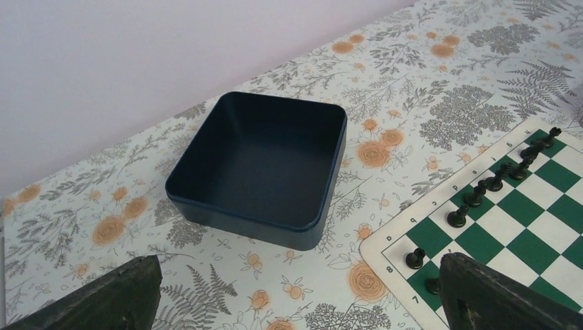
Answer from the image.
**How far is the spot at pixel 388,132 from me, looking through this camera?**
17.1 in.

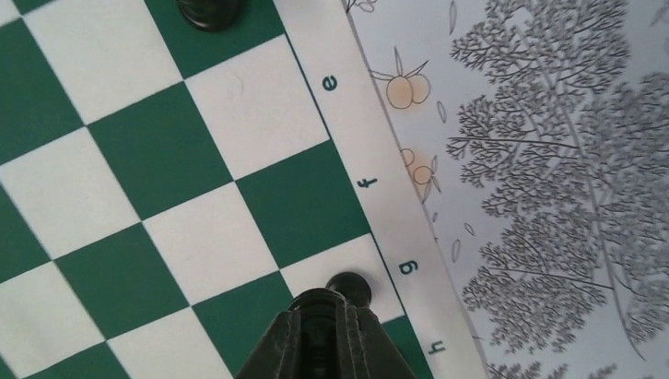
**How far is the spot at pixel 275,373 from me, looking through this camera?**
2.5 in.

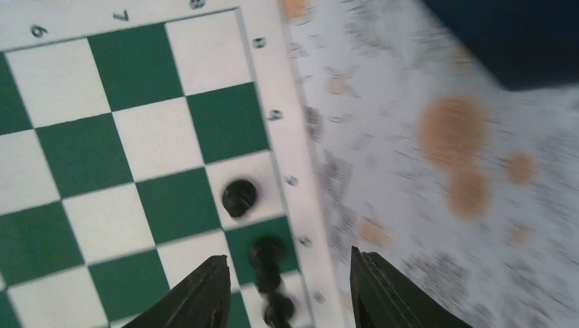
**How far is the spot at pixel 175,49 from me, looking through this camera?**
5.8 in.

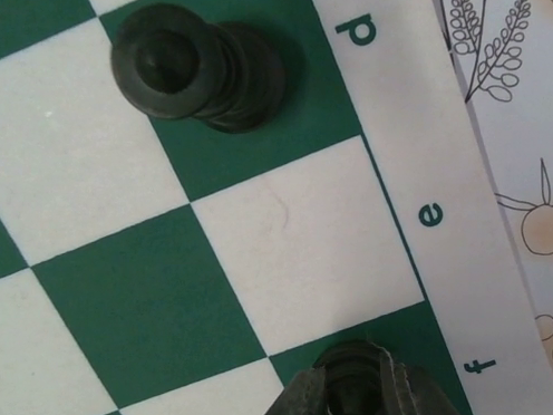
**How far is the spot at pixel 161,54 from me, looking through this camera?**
2.1 in.

